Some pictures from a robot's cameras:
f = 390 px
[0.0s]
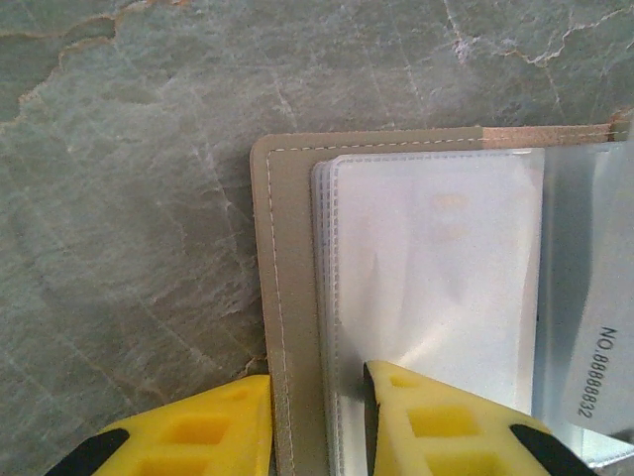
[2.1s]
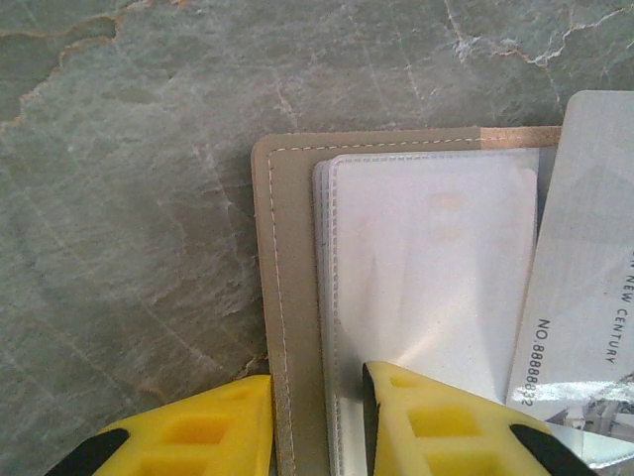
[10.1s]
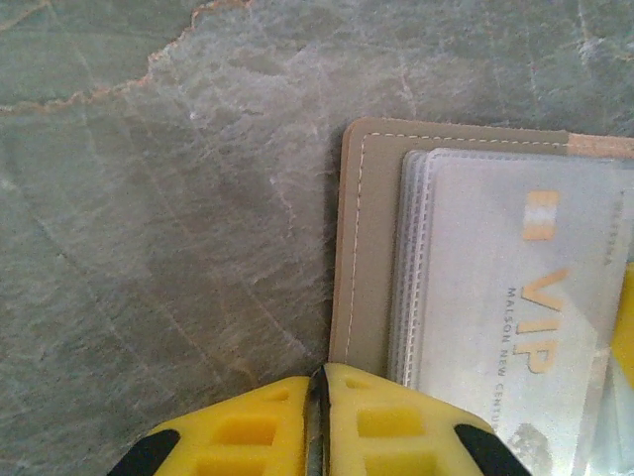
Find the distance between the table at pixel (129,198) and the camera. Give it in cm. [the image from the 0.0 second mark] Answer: approximately 8.5 centimeters
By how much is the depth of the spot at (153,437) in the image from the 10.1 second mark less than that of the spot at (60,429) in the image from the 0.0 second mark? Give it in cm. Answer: 2.4 centimeters
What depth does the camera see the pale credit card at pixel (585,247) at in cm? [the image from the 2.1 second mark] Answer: approximately 9.6 centimeters
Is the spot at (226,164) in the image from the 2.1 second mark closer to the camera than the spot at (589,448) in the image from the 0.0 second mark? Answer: yes
